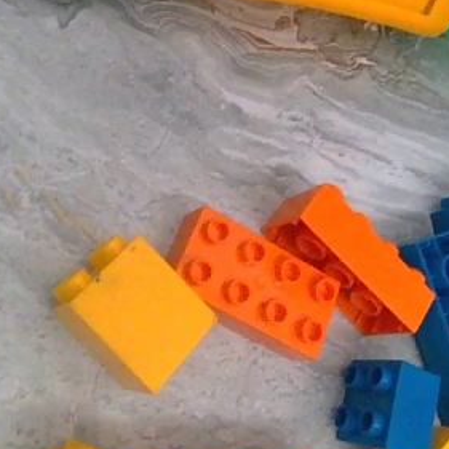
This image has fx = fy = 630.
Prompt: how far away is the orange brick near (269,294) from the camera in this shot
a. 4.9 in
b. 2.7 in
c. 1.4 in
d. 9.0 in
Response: d

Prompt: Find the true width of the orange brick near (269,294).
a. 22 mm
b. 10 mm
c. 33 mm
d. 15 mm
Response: c

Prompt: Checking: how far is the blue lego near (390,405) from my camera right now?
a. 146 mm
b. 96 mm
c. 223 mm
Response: c

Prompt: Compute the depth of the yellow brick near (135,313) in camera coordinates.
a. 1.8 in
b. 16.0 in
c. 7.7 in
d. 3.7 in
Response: c

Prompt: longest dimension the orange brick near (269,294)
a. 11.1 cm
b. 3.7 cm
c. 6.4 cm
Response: c

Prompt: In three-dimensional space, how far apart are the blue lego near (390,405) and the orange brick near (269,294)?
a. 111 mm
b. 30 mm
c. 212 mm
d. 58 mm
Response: d

